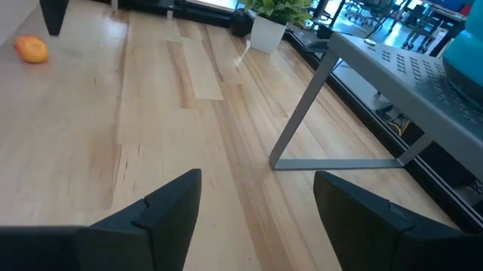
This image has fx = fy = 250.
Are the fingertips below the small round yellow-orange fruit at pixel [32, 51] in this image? yes
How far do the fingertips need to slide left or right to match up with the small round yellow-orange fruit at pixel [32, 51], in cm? 25.2 cm to the left
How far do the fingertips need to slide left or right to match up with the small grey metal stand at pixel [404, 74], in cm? 9.1 cm to the right
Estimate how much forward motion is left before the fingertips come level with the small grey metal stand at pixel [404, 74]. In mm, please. roughly 60 mm
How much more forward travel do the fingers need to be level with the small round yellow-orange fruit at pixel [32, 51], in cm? roughly 20.5 cm
